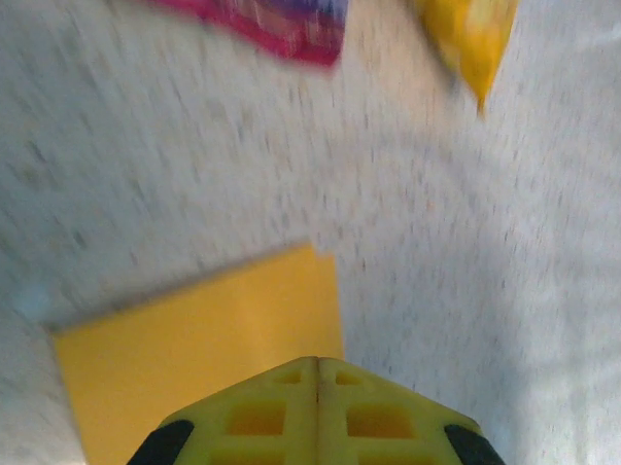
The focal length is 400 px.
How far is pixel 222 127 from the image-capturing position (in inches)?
5.35

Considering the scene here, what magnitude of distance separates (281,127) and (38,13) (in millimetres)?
78

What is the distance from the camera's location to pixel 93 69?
4.37 inches

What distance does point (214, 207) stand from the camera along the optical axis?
5.35 inches

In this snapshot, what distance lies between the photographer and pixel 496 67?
0.185 metres

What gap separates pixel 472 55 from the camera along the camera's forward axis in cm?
18.1

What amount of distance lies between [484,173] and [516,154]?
43 millimetres

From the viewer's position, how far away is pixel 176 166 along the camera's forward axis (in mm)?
127

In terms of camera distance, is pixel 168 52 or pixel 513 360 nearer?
pixel 168 52

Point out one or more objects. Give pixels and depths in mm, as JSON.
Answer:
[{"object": "sheet", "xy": [200, 343], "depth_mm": 135}]

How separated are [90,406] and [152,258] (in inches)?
1.82

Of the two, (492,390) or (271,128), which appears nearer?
(271,128)

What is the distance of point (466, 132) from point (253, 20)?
14.5 centimetres

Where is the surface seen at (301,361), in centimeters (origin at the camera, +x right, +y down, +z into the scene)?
(-0.2, 2.8, 8.6)

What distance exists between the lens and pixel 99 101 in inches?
4.43

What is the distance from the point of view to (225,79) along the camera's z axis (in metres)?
0.135

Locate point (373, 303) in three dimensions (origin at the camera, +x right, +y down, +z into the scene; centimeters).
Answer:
(2.9, 3.3, 18.7)

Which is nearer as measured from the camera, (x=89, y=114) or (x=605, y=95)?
(x=89, y=114)
